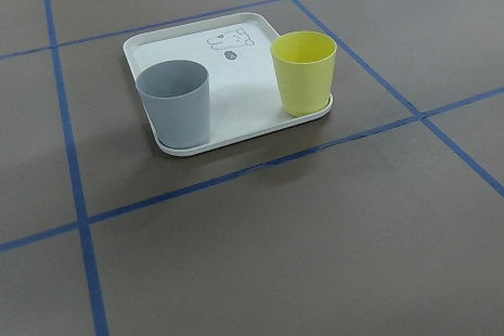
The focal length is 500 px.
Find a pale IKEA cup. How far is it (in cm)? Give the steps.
Pixel: (302, 86)
Endpoints: (300, 31), (316, 111)
Span in the image = √((316 − 300)² + (111 − 31)²) = 82 px
Physical span ≈ 9.8 cm
Distance = focal length × physical span / span in the image = 500 × 9.8 / 82 = 59.8 cm
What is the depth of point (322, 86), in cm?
58.6
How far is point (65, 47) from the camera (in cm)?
77.3
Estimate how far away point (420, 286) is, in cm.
43.0
